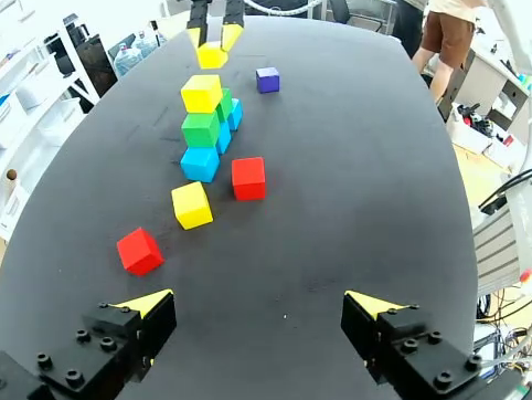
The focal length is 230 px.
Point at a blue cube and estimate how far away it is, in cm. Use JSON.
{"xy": [199, 162], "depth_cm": 22.9}
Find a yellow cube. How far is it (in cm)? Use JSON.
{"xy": [192, 209], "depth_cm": 20.6}
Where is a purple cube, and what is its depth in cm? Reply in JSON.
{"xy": [267, 76], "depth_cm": 30.5}
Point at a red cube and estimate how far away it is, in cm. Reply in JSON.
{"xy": [140, 254], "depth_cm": 18.7}
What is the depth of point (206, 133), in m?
0.22
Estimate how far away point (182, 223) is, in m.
0.21
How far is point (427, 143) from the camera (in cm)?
27.2
